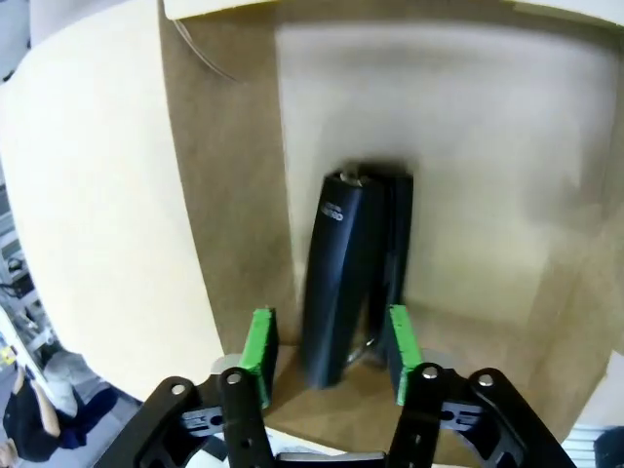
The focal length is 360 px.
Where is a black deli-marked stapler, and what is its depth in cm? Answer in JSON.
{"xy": [363, 223], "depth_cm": 17.6}
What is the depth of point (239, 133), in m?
0.163
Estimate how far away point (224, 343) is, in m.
0.175
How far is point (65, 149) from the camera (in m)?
0.150
